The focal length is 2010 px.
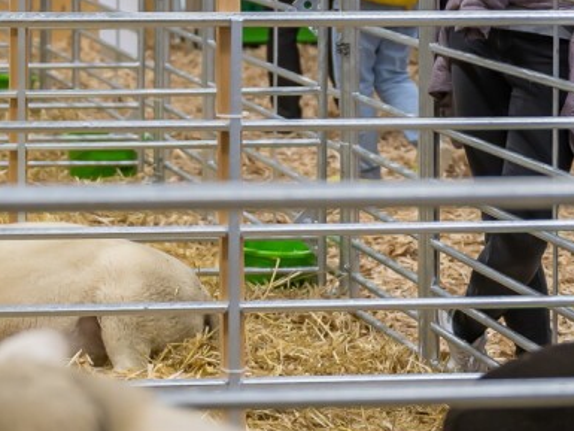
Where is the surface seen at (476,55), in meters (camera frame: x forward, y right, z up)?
(6.11, 0.58, 0.49)

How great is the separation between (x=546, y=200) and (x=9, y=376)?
760 millimetres

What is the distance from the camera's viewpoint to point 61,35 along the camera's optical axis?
1541 centimetres

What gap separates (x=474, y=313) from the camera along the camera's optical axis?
18.4ft

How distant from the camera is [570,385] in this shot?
2.54 m

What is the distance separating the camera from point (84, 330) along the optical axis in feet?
21.2

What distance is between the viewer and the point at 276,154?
10.8m

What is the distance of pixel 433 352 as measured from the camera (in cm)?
638

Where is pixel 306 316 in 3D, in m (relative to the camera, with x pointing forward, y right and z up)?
(7.10, 0.07, -0.36)

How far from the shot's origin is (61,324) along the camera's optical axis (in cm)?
639

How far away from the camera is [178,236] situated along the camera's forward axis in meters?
5.30

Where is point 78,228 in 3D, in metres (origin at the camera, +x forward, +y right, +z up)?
(5.03, -0.52, -0.03)

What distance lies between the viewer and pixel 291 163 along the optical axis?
1054 cm
